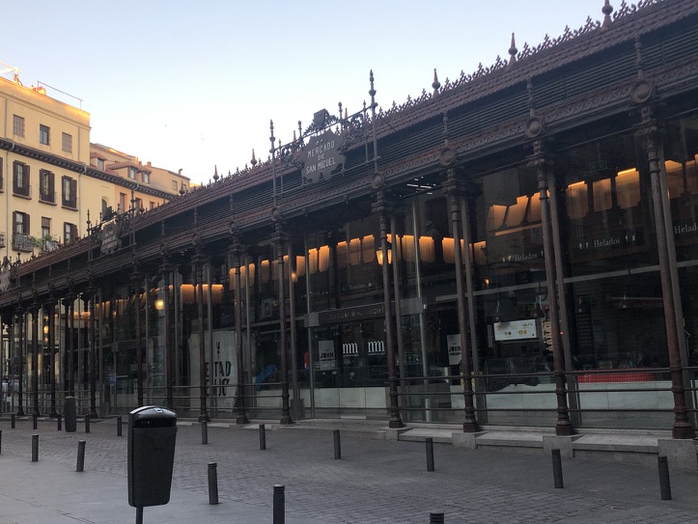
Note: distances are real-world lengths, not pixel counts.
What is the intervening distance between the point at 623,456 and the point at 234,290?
15.2m

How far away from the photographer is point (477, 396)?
17.2 meters

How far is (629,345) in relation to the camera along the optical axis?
14.7 metres

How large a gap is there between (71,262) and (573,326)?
2716 cm

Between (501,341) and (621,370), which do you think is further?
(501,341)

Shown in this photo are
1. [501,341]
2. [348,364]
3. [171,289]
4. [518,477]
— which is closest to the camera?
[518,477]

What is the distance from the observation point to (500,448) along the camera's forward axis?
15591 mm

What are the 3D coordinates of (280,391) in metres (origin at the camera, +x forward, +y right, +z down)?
(23.46, -2.04, 3.86)

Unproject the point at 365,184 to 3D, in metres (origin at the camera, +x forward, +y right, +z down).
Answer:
(19.63, 0.41, -1.94)

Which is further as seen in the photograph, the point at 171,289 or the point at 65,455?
the point at 171,289

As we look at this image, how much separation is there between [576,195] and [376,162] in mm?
5574

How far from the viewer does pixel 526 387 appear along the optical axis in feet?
53.6

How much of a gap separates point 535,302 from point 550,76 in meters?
4.69

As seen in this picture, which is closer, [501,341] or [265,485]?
[265,485]

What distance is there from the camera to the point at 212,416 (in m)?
26.3

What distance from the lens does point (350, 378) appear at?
70.3 ft

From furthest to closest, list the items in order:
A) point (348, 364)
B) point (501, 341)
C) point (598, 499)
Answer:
point (348, 364) > point (501, 341) > point (598, 499)

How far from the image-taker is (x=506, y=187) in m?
17.2

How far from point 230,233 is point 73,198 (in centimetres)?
4642

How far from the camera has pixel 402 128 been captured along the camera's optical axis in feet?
63.8

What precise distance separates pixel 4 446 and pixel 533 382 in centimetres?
1536

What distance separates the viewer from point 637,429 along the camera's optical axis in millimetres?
14003

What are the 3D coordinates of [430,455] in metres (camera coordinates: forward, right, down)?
(13.38, 1.38, 3.30)
